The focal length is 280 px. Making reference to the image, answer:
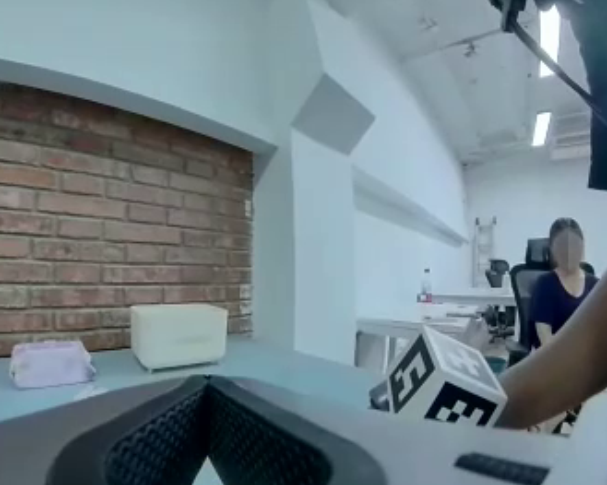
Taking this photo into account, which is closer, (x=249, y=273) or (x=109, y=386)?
(x=109, y=386)

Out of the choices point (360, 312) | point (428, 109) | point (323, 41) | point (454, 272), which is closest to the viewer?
point (323, 41)

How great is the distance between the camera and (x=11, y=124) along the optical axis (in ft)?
1.236

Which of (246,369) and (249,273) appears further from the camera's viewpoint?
(249,273)

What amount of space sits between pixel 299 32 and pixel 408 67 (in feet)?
8.147

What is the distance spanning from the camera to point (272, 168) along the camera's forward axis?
962mm

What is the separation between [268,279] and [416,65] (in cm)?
301.5

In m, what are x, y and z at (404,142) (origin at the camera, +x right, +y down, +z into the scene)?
(0.827, -0.769, 2.221)

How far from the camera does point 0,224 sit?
1.199 feet

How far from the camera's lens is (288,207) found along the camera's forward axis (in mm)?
916

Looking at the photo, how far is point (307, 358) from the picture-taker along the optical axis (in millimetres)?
717

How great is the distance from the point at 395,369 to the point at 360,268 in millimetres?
1466

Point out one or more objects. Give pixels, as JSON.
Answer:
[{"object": "seated person", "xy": [565, 279]}]

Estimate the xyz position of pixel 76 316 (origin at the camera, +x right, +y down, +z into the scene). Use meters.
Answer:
(-0.524, 0.186, 0.501)

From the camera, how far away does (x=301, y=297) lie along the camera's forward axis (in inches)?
35.35

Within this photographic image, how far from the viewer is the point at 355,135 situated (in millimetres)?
1159

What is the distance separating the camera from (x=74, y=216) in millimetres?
510

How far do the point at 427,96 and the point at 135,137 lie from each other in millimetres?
3693
